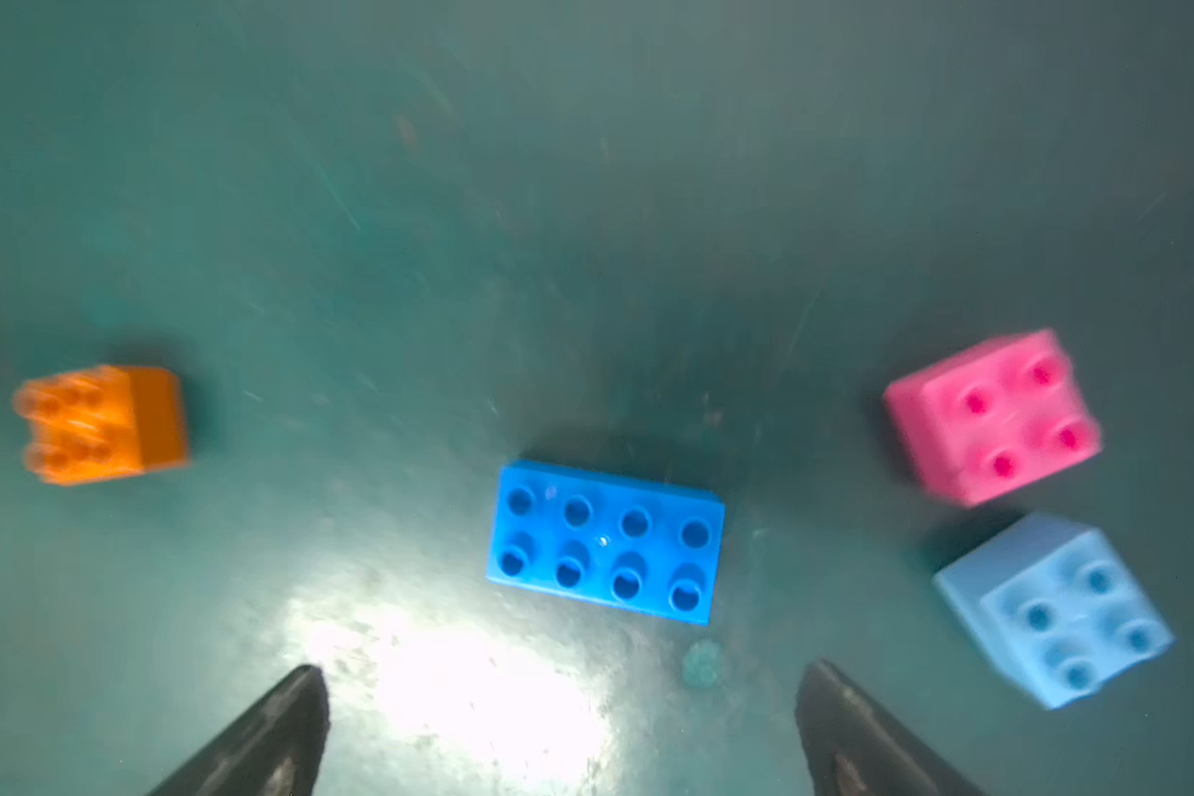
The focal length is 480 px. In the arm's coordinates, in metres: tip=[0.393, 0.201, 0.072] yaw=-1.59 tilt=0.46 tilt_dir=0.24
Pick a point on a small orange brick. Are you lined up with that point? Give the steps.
Small orange brick: pixel (107, 419)
Going straight down, the gripper lands at: (571, 586)
Error right in the image ≈ -0.147 m
Error up in the image ≈ 0.049 m
Image right, in the arm's axes = (cos(yaw), sin(yaw)) = (cos(-1.59), sin(-1.59)) = (-0.019, -1.000)
Image up, in the arm's axes = (-sin(yaw), cos(yaw)) = (1.000, -0.019)
Move = error right × image right + error up × image up = -0.147 × (-0.019, -1.000) + 0.049 × (1.000, -0.019) = (0.052, 0.146) m
Target = tip + move = (0.393, 0.201) + (0.052, 0.146) = (0.445, 0.347) m
Distance to move = √(0.052² + 0.146²) = 0.155 m
Lined up (within 0.02 m)? 0.155 ≥ 0.02, so no
